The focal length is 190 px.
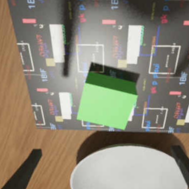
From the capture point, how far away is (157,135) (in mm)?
278

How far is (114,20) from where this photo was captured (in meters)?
0.176

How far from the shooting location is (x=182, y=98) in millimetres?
214

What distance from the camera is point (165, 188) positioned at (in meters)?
0.314

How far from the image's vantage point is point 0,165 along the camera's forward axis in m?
0.346

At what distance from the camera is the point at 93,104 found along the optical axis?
0.195 m

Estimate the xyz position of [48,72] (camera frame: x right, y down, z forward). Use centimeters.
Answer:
(-5.2, -2.5, 21.3)

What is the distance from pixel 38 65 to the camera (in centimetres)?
21.0

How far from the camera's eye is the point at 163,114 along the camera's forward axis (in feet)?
0.750

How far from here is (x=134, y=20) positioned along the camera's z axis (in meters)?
0.174
